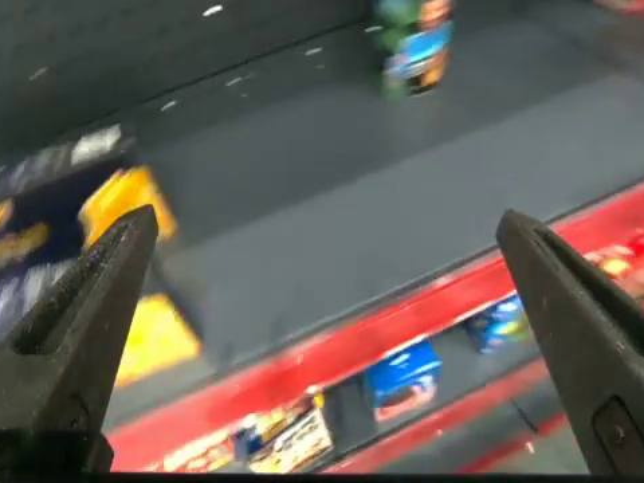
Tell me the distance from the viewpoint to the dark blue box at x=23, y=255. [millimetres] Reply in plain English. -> Looking through the camera, the dark blue box at x=23, y=255 is about 309 mm away.
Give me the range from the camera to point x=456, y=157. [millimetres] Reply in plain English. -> From the viewpoint of this photo, point x=456, y=157 is 393 mm away.
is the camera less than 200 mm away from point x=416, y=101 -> nope
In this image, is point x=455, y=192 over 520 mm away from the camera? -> nope
